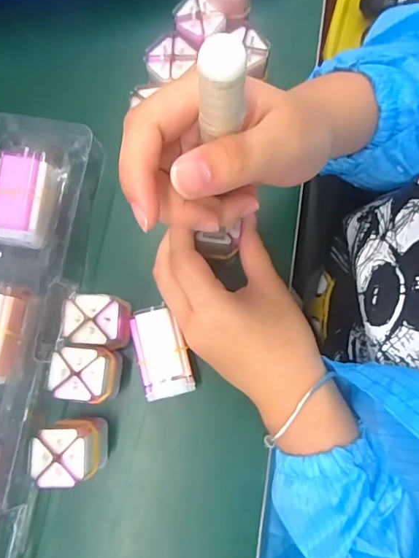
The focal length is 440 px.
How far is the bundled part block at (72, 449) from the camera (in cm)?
29.0
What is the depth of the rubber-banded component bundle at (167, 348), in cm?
31.4
